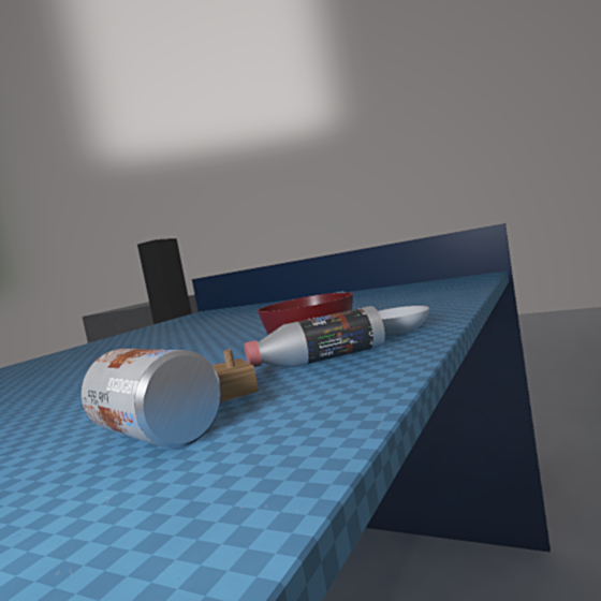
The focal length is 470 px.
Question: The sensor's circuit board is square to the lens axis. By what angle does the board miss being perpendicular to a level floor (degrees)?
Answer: 5 degrees

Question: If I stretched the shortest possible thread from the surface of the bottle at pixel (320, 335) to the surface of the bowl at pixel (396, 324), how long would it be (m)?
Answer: 0.030 metres

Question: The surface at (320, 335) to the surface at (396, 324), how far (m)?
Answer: 0.135 metres

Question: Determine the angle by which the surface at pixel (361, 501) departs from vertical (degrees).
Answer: 0 degrees

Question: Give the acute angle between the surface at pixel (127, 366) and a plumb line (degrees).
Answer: 56 degrees

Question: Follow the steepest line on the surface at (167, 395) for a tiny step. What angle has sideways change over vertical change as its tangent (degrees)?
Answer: 0 degrees

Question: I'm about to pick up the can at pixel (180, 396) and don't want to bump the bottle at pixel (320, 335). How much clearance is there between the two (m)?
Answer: 0.108 metres

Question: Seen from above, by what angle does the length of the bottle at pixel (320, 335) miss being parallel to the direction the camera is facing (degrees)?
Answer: 76 degrees

